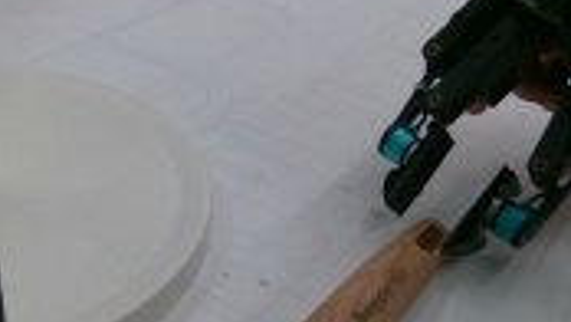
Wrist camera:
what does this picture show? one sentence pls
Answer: A black gripper with its fingers open by the end of a wooden handle on a whitish surface, with a pale round disc to the left.
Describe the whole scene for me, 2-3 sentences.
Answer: A black two-fingered gripper with teal bands reaches in from the upper right over a whitish surface. Its fingers are open near the end of a wooden handle that has dark lettering and a hole in it. A round, off-white plate-like disc sits on the left, partly out of frame.
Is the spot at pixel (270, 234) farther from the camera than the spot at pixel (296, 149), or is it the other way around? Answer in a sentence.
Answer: Ranking the spot at pixel (270, 234) and the spot at pixel (296, 149) by depth, the farther comes out as the spot at pixel (296, 149).
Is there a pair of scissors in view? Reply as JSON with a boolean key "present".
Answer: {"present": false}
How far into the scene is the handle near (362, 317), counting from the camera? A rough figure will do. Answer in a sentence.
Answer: The camera depth at the handle near (362, 317) is 23 cm.
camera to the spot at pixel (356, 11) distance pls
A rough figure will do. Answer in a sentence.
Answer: From the lens, the spot at pixel (356, 11) is about 55 cm away.
